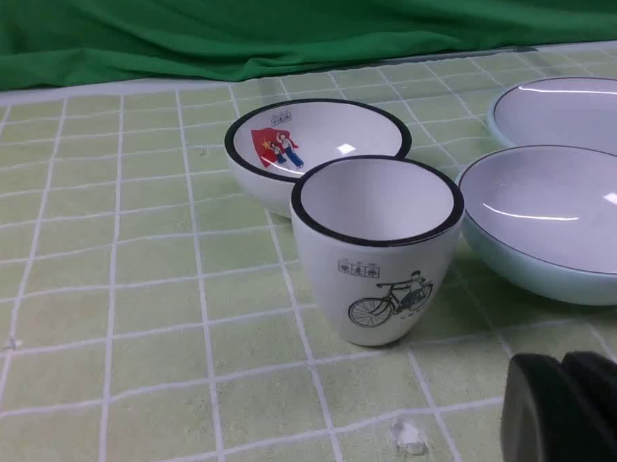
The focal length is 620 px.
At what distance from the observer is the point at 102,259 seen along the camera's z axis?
0.370 m

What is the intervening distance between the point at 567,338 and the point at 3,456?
0.262 m

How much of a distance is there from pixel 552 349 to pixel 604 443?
0.751 feet

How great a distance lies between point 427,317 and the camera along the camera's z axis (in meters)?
0.321

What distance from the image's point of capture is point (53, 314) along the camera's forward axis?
332 millimetres

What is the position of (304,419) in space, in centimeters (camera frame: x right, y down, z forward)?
(-0.2, 8.3, 27.1)

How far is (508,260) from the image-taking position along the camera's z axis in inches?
11.96

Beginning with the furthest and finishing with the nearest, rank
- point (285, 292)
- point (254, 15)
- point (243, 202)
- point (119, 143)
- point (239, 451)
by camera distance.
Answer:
point (254, 15) > point (119, 143) > point (243, 202) > point (285, 292) > point (239, 451)

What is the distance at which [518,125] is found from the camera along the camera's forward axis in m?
0.476

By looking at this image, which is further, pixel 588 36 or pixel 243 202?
pixel 588 36

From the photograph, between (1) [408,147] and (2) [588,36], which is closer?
(1) [408,147]

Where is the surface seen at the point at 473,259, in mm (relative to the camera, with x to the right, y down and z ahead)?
(96, 17, 359)

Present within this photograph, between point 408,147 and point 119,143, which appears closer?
point 408,147

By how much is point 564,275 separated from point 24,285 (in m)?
0.287

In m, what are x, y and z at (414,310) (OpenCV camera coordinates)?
(0.048, 0.036, 0.278)

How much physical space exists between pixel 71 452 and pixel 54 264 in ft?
0.457

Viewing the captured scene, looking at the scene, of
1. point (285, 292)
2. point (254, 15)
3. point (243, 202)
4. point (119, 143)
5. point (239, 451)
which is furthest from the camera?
point (254, 15)

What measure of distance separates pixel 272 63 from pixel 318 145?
20.5 cm

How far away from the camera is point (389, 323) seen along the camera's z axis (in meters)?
0.282

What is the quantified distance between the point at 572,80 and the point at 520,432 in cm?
47.4

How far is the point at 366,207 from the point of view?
31.2cm

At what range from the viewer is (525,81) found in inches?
22.29

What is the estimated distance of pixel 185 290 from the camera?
13.55 inches
